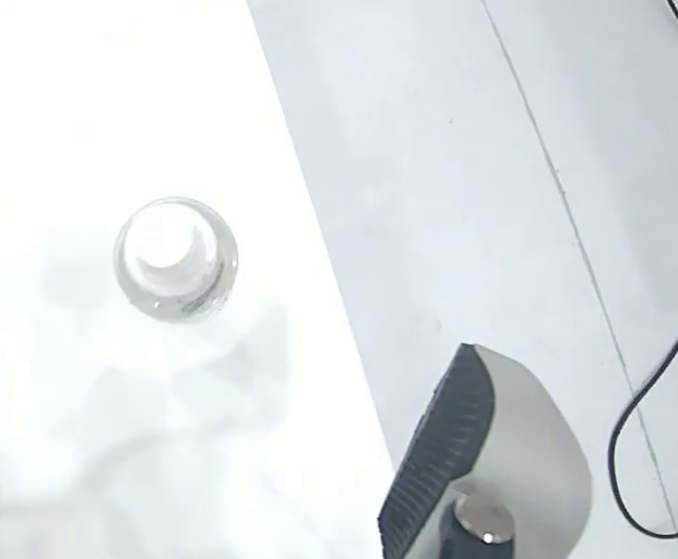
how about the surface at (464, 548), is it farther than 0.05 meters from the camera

yes

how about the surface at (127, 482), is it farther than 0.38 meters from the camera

no

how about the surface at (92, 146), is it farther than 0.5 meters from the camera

no

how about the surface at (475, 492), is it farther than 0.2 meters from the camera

no

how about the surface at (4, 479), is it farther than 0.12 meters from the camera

yes

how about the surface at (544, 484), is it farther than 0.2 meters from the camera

no

